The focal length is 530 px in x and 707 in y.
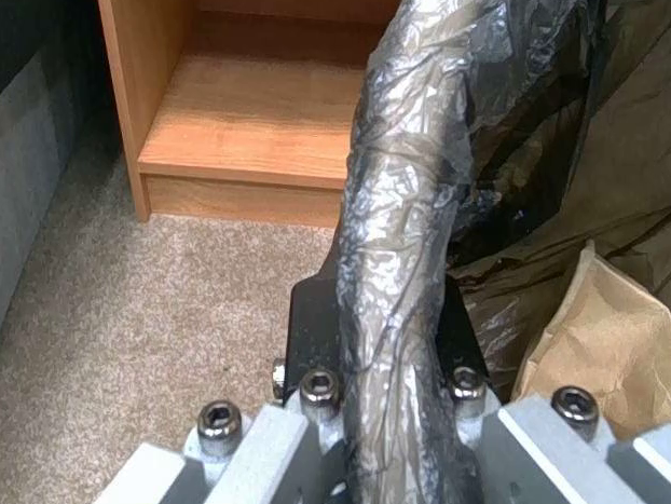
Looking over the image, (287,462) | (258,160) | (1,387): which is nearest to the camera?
(287,462)

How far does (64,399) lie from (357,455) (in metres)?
0.462

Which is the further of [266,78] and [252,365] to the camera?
[266,78]

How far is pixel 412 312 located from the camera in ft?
0.331

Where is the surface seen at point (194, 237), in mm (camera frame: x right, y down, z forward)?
(-163, -13, 605)

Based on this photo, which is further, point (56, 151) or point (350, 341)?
point (56, 151)

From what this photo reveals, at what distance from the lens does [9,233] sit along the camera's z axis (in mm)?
510

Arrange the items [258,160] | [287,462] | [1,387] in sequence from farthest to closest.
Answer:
1. [258,160]
2. [1,387]
3. [287,462]

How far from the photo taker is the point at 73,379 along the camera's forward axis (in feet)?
1.604

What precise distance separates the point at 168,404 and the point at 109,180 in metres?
0.268

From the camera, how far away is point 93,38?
2.283 feet

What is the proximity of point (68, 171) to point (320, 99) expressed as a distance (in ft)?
1.064

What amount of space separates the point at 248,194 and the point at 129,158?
0.134 meters

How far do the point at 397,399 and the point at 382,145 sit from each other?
39 mm

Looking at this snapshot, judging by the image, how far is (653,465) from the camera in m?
0.081

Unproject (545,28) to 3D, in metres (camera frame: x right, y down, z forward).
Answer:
(0.053, -0.042, 0.132)

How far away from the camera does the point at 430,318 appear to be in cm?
10.3

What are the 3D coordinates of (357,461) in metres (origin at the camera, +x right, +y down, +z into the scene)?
(0.004, 0.028, 0.097)

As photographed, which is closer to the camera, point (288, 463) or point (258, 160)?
point (288, 463)

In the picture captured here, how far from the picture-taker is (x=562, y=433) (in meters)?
0.085

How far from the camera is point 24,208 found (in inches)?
21.27

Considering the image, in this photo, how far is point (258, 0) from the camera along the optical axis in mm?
787

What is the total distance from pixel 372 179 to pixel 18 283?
55.8 cm
